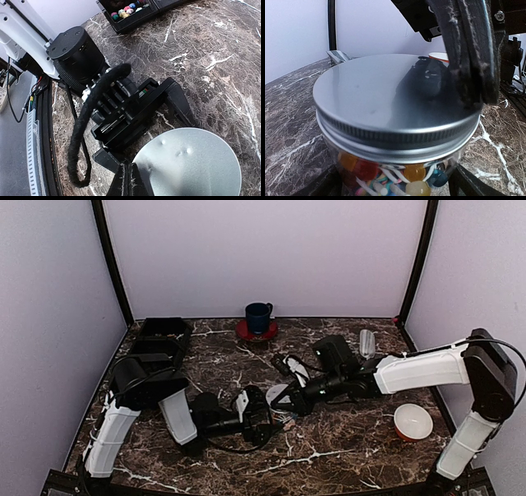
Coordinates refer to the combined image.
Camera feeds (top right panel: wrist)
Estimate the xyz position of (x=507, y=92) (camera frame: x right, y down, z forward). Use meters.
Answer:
(0.302, -0.016, 0.278)

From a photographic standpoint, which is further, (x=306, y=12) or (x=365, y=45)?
(x=365, y=45)

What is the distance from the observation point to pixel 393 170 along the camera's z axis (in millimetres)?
51

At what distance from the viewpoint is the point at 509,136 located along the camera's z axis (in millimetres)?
157

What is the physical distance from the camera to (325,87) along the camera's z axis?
61 mm

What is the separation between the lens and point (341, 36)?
672mm

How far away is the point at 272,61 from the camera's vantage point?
0.363m

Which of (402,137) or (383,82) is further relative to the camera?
(383,82)

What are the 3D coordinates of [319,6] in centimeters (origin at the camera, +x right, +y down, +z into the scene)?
(-35.7, -45.4, 52.1)

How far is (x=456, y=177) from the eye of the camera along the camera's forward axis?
7.5cm

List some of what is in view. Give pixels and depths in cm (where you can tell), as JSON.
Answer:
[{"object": "clear jar", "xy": [342, 163]}, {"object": "candies", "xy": [387, 179], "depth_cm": 5.5}, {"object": "silver metal lid", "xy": [387, 94], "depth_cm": 5.8}]

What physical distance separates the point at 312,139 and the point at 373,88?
0.145 metres

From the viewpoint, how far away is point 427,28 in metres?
0.119

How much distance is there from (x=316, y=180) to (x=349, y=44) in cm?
72.2

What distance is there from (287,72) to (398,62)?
0.554 meters

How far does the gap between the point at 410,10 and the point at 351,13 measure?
25.53 inches

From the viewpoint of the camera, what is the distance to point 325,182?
0.067 metres

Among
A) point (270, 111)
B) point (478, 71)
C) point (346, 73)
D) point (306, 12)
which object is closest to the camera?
point (478, 71)
